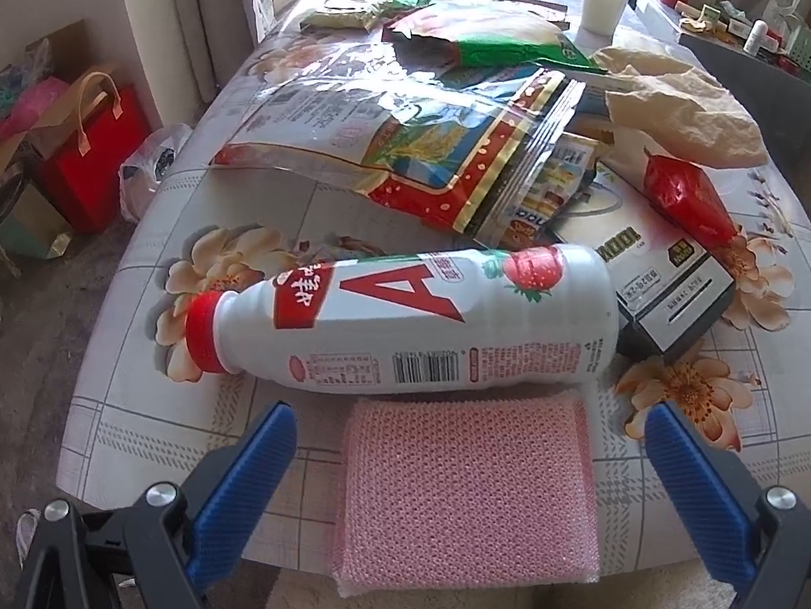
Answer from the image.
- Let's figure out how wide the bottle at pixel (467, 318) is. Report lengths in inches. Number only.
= 2.2
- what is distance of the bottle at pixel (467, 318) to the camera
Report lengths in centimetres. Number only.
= 16.7
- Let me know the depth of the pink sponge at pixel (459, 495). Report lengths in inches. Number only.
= 6.1
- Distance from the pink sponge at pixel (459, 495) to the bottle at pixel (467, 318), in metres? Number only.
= 0.070
